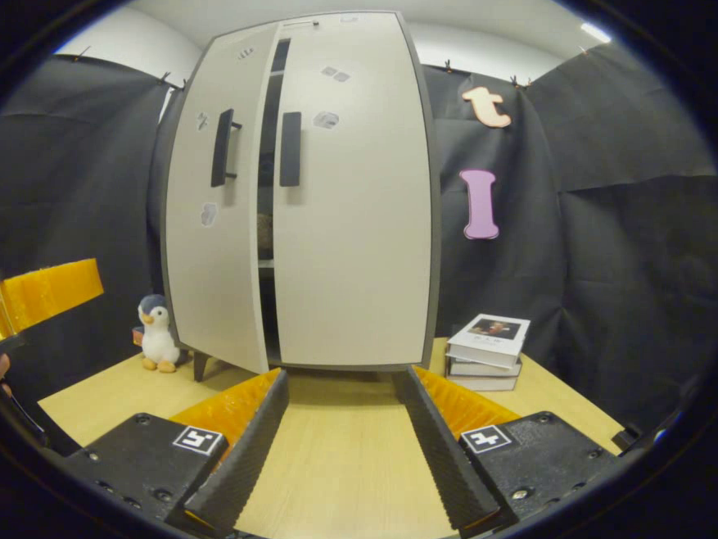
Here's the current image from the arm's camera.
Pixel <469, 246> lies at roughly 909 millimeters from the camera.
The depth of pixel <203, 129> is 340 millimeters.
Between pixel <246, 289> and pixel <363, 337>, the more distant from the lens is pixel <363, 337>.
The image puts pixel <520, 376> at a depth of 507 millimeters.
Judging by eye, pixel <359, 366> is 405 millimeters from the camera.
